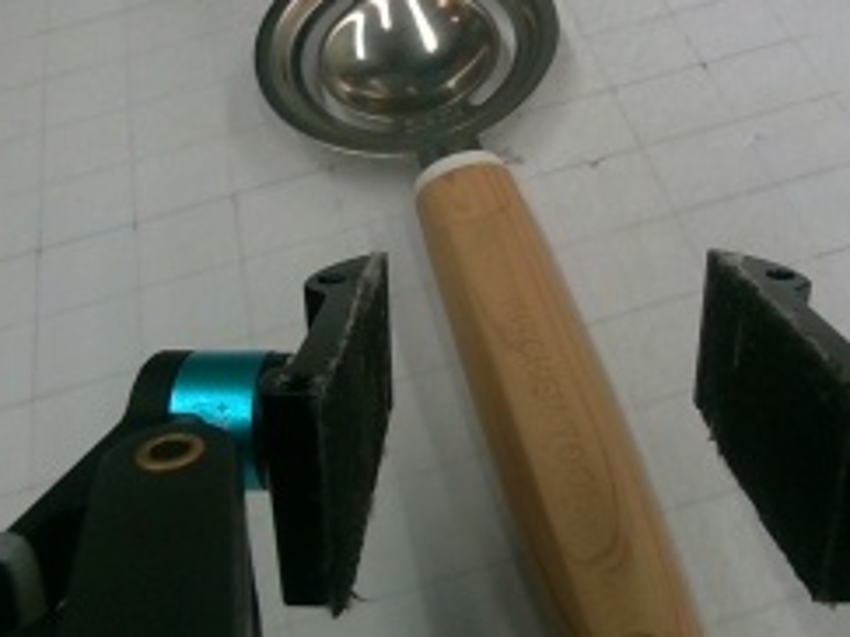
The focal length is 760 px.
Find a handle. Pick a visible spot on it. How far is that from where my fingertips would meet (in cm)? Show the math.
Where the fingertips would meet: pixel (529, 329), depth ≈ 11.2 cm
Handle: pixel (533, 376), depth ≈ 13.0 cm
Ahead = object depth - fingertip depth = 13.0 - 11.2 = 1.8 cm
Right of the fingertips ≈ 0.2 cm
Down from the fingertips ≈ 0.9 cm
Total distance = sqrt(ahead^2 + right^2 + down^2) = sqrt(1.8^2 + 0.2^2 + 0.9^2) = 2.0 cm
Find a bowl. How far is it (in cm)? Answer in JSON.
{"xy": [407, 47], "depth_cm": 18.6}
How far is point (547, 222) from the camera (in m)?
0.17
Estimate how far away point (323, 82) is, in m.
0.18
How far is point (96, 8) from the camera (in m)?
0.22
